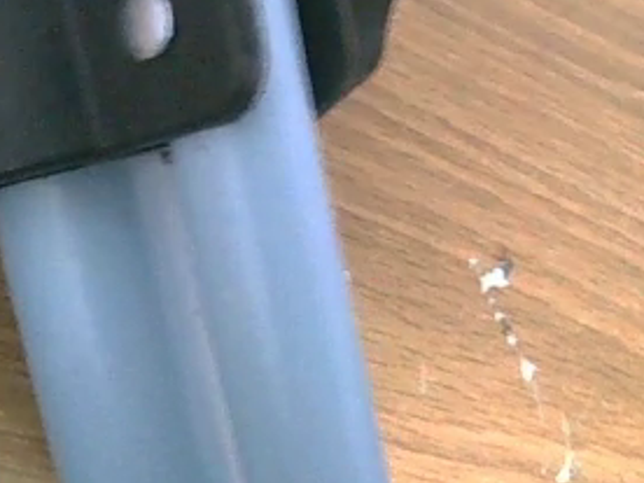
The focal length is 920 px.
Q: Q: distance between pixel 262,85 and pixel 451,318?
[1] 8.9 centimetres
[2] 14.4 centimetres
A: [1]
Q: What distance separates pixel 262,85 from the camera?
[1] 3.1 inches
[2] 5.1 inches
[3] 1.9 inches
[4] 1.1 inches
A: [1]
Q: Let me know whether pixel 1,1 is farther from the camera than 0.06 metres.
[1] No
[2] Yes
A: [2]
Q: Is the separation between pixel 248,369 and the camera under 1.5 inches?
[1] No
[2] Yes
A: [1]
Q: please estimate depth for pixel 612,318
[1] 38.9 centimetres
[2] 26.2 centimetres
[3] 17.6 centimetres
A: [3]
